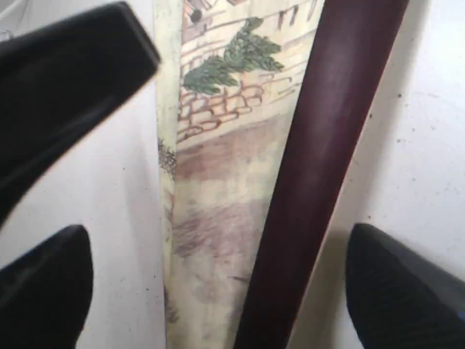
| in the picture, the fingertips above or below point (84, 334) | Above. |
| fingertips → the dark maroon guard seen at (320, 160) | 42 millimeters. |
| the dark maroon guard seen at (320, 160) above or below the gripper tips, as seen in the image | Above. |
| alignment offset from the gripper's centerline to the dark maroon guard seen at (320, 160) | Right 31 millimeters, up 23 millimeters. |
